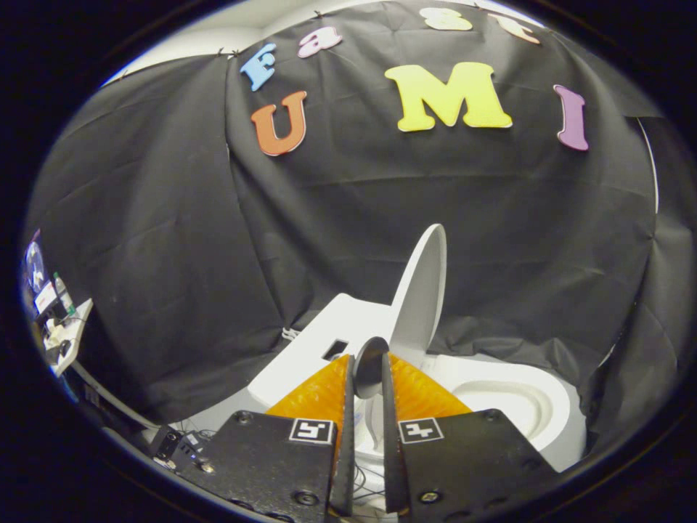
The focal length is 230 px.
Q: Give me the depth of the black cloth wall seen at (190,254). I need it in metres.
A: 0.99 metres
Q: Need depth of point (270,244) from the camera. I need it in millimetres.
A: 1328 millimetres
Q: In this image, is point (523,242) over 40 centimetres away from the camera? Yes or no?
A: yes
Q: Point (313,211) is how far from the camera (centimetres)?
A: 110 centimetres
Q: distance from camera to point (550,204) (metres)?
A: 0.55 metres
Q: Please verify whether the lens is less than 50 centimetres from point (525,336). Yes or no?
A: no
